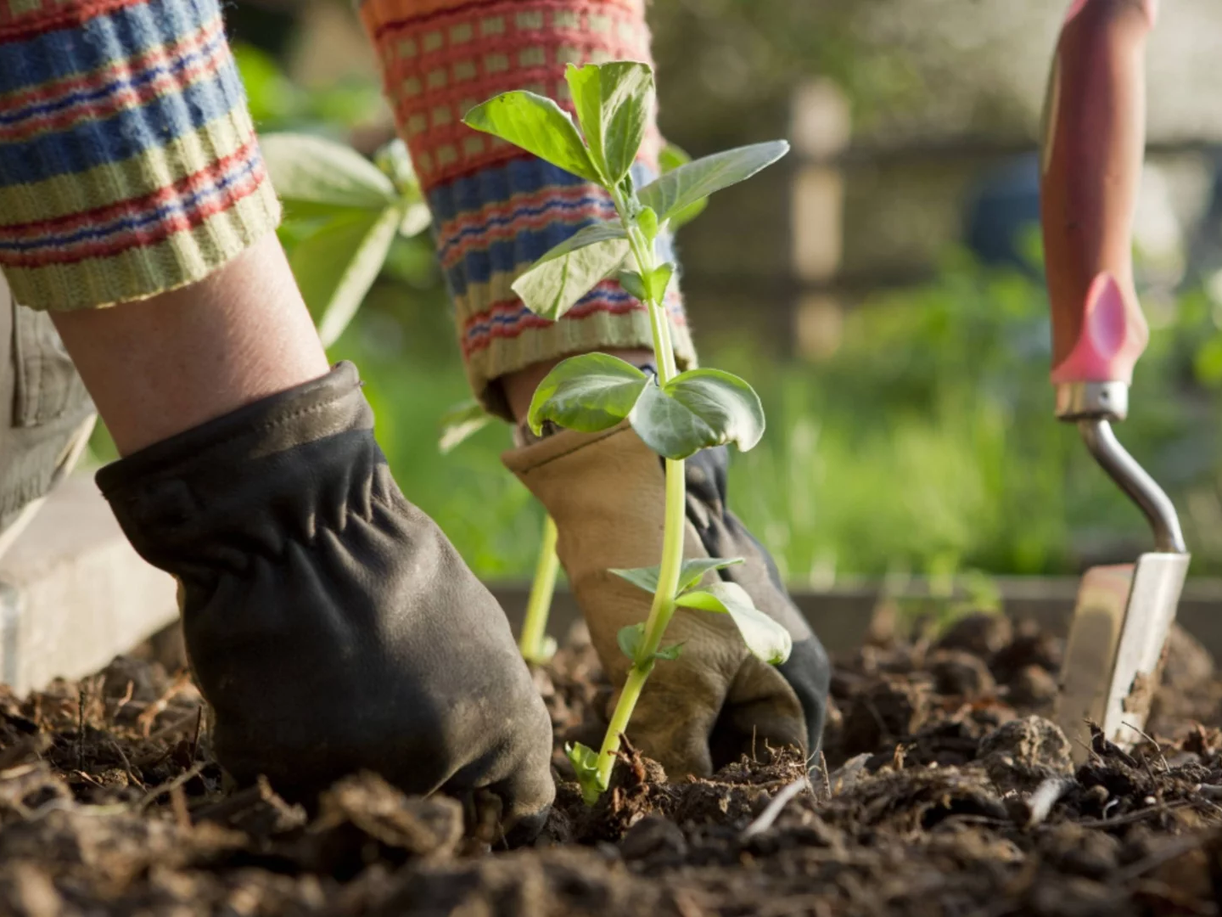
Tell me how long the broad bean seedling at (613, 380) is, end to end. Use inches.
At its longest, the broad bean seedling at (613, 380) measures roughly 9.4 in.

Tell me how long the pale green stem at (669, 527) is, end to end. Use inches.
At its longest, the pale green stem at (669, 527) measures roughly 7.9 in.

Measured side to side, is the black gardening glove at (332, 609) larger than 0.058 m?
yes

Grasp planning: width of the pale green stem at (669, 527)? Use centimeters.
The real width of the pale green stem at (669, 527) is roughly 0.7 cm.

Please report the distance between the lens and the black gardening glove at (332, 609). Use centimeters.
The distance from the camera to the black gardening glove at (332, 609) is 65.7 cm.

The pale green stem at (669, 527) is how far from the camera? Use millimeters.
In camera coordinates, the pale green stem at (669, 527) has a depth of 700 mm.

